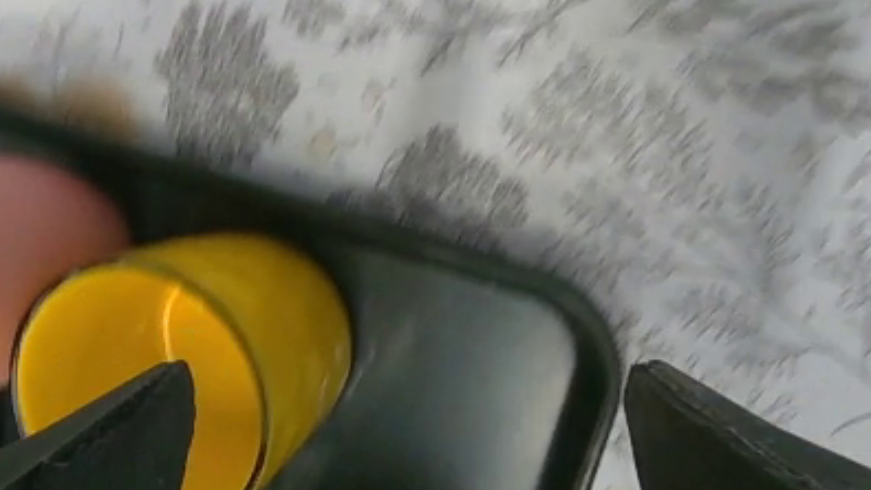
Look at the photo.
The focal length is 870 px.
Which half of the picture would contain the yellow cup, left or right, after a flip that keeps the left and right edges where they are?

left

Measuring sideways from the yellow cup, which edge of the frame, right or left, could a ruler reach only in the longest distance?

right

